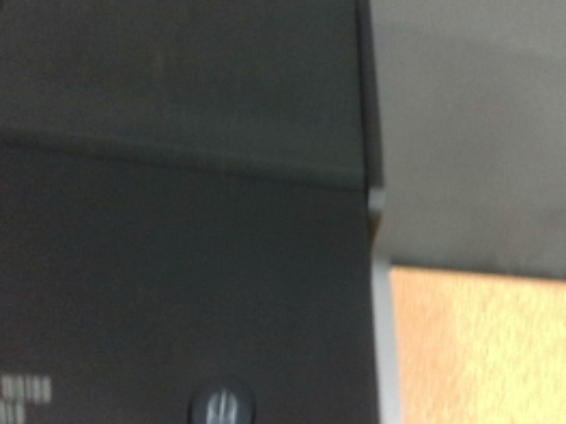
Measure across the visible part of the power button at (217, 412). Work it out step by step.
Real size ≈ 1.2 cm
Endpoints: (190, 412), (252, 412)
Apparent size = 252 - 190 = 62 px
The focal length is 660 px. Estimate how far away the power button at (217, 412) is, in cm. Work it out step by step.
Distance from the camera = focal length * real size / apparent size = 660 * 1.2 / 62 = 12.8 cm
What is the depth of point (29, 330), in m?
0.130
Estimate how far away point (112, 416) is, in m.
0.122
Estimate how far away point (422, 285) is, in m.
0.555
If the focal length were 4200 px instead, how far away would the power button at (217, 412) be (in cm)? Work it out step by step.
Distance from the camera = focal length * real size / apparent size = 4200 * 1.2 / 62 = 81.3 cm
